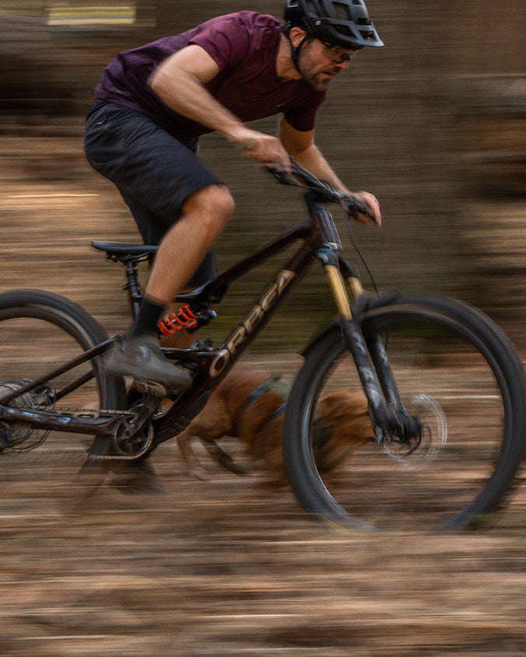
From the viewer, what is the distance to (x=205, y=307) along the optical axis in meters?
8.90

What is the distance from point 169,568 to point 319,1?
6.54 feet

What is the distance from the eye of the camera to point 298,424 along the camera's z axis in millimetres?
8140

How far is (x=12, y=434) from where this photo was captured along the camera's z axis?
367 inches

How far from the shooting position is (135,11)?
23.2 meters

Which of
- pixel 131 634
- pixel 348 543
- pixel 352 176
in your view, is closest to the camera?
pixel 131 634

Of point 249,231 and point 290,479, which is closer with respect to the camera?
point 290,479

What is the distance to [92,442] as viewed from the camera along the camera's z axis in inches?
357

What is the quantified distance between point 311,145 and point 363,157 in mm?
2403

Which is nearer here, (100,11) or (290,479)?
(290,479)

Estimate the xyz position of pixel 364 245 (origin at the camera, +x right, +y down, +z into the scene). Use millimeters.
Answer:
(489, -401, 11682)

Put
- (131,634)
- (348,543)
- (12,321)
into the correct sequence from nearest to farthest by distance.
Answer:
1. (131,634)
2. (348,543)
3. (12,321)

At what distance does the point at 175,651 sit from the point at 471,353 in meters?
1.99

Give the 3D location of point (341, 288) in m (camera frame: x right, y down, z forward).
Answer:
(0.26, -0.13, 8.18)

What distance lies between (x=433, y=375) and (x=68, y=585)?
1653mm

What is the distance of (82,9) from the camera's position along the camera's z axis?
25233 millimetres

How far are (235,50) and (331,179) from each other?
1.01 metres

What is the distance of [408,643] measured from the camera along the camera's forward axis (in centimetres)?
627

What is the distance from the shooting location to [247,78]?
843cm

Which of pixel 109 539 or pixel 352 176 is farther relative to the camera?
pixel 352 176

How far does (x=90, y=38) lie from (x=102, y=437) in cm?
1266

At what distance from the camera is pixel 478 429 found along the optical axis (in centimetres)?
798

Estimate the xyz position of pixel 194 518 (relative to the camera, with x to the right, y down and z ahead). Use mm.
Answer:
(-239, 661, 8421)
